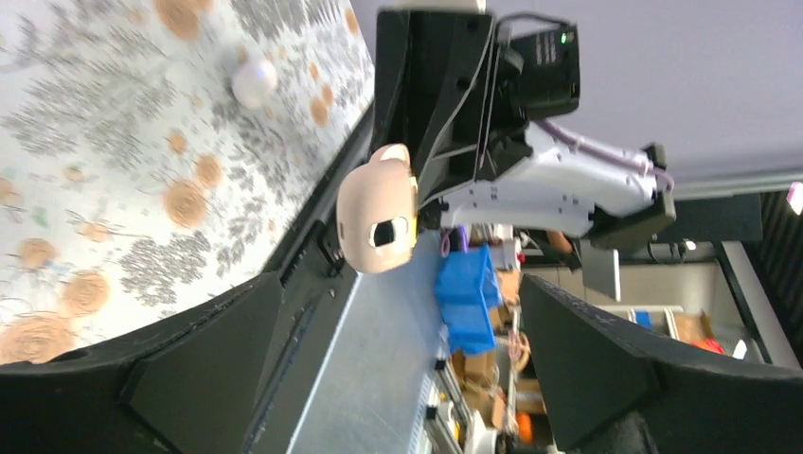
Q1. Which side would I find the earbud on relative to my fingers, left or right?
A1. left

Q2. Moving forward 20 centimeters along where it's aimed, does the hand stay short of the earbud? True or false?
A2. true

